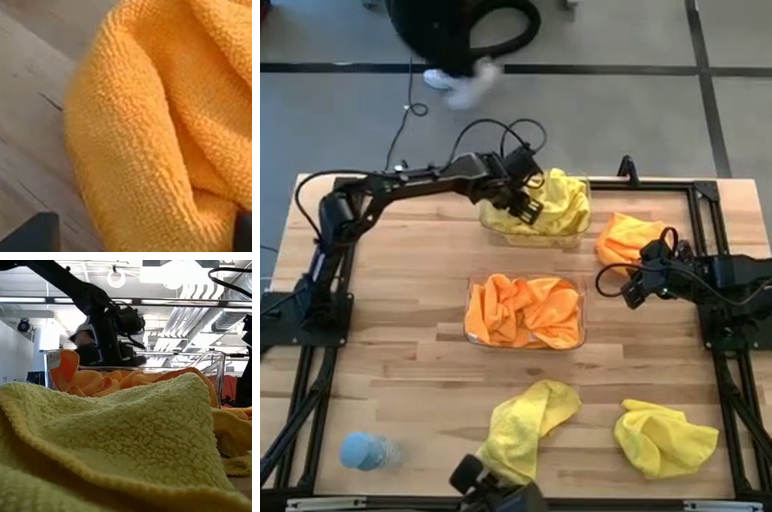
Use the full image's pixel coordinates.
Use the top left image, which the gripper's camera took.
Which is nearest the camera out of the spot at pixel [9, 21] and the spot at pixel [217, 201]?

The spot at pixel [217, 201].

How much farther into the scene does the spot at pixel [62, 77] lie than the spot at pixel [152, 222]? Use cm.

5.5 cm.

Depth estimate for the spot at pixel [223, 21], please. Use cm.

18.6 cm.

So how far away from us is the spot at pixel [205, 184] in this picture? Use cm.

18.3 cm.

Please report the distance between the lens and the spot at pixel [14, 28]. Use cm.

23.4 cm.

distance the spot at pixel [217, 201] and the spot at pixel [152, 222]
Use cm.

2.4 cm.

